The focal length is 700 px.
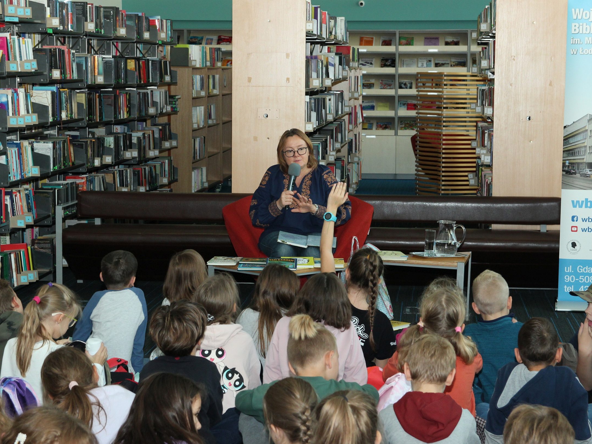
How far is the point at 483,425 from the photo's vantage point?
8.85ft

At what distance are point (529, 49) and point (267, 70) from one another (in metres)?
2.08

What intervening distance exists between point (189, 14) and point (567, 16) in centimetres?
880

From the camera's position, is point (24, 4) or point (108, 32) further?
point (108, 32)

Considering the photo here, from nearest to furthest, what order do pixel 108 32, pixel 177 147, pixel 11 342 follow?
pixel 11 342, pixel 108 32, pixel 177 147

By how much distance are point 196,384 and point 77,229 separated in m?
4.04

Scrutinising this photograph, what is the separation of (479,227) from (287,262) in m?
4.37

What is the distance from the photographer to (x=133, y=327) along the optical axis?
322 cm

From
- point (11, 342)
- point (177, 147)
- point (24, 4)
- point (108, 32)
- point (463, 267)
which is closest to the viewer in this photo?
point (11, 342)

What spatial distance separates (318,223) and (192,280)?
1.27 meters

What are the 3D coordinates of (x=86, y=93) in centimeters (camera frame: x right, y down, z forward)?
(-203, -124, 680)

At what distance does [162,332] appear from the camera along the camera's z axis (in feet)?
7.81

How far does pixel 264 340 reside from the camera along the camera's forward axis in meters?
2.97

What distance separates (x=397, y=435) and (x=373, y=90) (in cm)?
1140

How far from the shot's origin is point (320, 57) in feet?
24.6

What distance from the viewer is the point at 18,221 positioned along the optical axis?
5308mm

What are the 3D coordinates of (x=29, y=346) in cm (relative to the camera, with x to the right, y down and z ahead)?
(-96, 45, 254)

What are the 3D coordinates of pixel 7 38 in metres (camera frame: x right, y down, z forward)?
(-2.10, -1.34, 5.14)

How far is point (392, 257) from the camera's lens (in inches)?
173

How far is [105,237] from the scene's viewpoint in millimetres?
5600

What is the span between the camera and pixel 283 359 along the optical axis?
2566 mm

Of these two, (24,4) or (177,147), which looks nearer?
(24,4)

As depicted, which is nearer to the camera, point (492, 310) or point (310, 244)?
point (492, 310)
